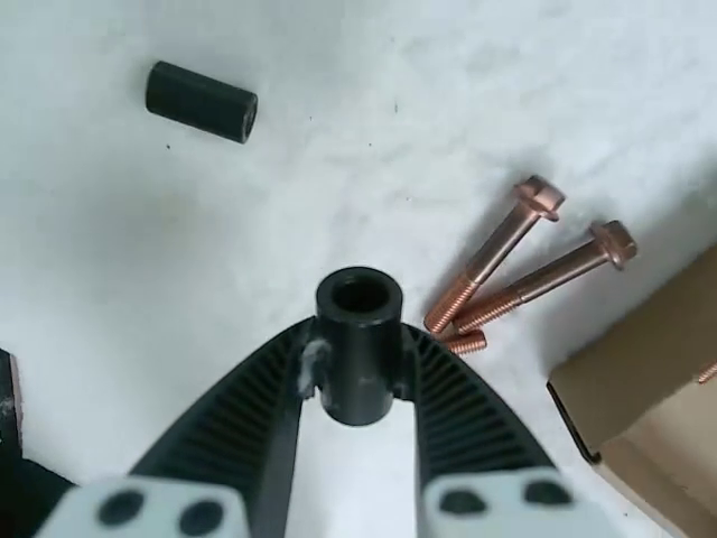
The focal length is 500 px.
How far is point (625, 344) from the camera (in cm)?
20.3
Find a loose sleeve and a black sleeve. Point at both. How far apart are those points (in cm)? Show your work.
Loose sleeve: pixel (202, 101), depth ~ 17.2 cm
Black sleeve: pixel (359, 376), depth ~ 11.8 cm
Offset in the image plane ~ 9.8 cm
Depth offset = 17.2 - 11.8 = 5.4 cm
Total distance = sqrt(offset in the image plane**2 + depth offset**2) = sqrt(9.8**2 + 5.4**2) = 11.2 cm
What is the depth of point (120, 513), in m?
0.073
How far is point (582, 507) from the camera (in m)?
0.075
